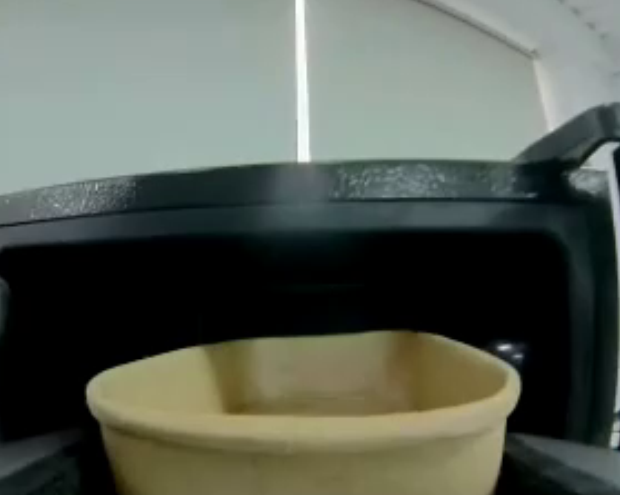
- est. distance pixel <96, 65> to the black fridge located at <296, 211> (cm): 133.0
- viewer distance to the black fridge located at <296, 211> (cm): 15.8
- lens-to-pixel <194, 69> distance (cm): 115.8
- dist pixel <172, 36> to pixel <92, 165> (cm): 59.3
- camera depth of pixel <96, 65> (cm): 102.7
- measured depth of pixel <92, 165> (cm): 99.7
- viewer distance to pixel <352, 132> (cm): 137.1
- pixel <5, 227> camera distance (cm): 15.8
